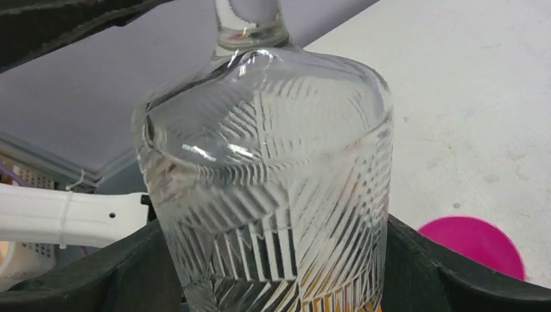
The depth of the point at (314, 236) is 10.1 centimetres.
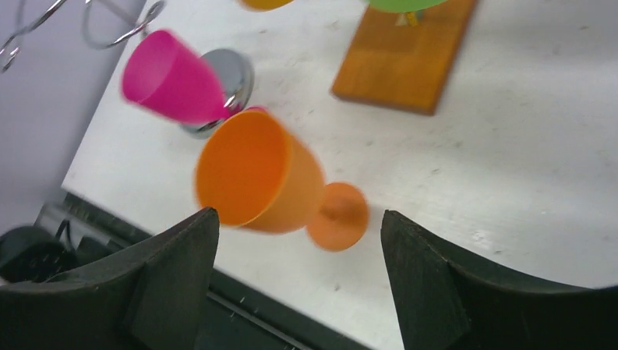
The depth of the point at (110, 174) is 59.6 centimetres.
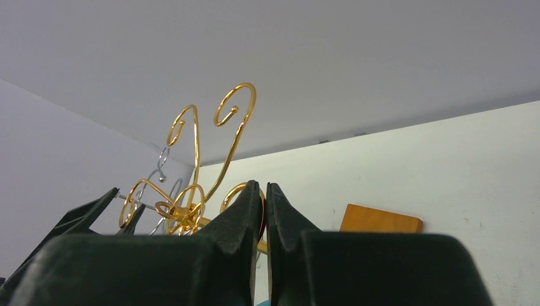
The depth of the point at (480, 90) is 40.0 centimetres.
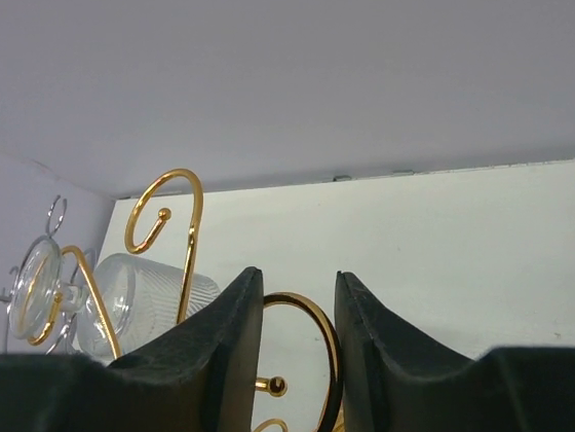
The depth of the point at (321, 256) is 57.0 centimetres.
